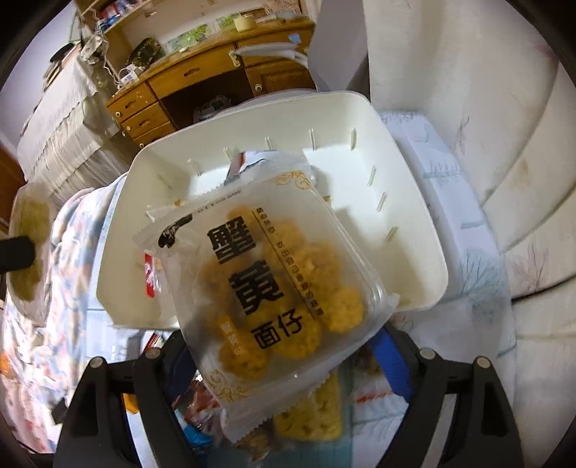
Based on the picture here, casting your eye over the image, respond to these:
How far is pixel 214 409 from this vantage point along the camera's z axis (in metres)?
0.169

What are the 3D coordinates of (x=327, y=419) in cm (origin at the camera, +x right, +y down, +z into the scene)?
(3.3, 14.5, 14.4)

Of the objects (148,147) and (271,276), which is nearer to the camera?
(271,276)

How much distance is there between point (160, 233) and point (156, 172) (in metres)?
0.250

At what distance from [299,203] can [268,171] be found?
0.028m

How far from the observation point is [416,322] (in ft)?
0.610

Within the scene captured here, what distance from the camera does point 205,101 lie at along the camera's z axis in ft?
4.000

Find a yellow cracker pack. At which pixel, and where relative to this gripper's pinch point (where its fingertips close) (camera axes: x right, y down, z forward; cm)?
(313, 414), offset (2.0, 10.4, 1.8)

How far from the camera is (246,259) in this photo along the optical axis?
8.2 cm

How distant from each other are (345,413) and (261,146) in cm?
33.3

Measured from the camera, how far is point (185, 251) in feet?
0.287

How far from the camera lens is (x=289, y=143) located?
279 mm

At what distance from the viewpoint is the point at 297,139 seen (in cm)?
27.4

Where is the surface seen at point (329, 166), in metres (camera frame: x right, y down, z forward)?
(0.053, -0.107, 0.273)

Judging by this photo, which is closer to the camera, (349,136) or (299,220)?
(299,220)

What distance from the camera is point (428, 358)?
0.063m

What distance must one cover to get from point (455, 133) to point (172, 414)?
1.353 feet

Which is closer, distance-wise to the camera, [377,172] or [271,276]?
[271,276]
